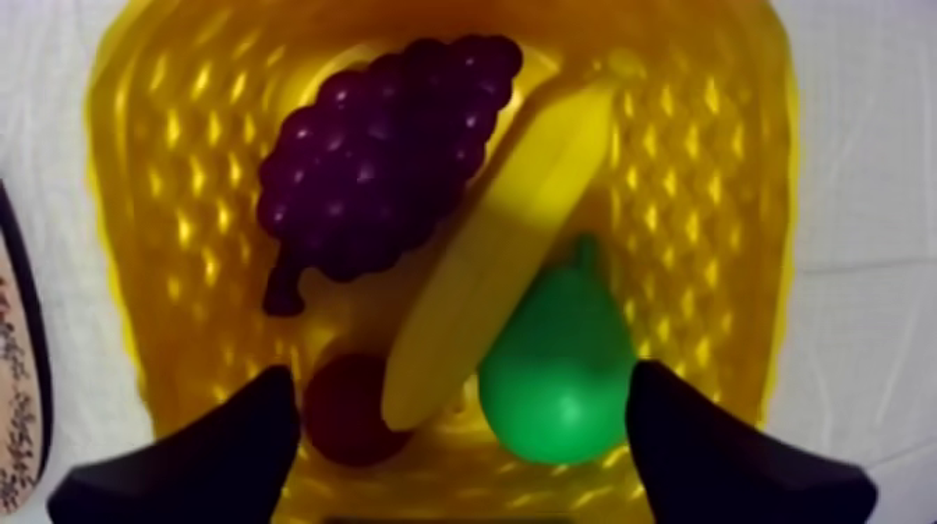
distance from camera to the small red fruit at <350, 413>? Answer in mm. about 199 mm
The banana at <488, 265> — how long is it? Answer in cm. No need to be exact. about 15 cm
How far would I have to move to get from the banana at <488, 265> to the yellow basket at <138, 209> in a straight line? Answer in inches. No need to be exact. about 5 in
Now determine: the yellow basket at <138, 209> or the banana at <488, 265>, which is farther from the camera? the banana
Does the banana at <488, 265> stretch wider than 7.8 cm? nope
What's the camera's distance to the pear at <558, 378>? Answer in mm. about 187 mm
